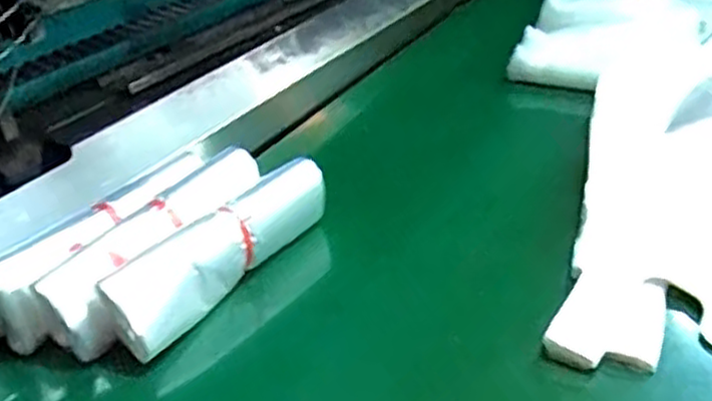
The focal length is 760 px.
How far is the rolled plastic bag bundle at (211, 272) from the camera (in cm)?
57.2
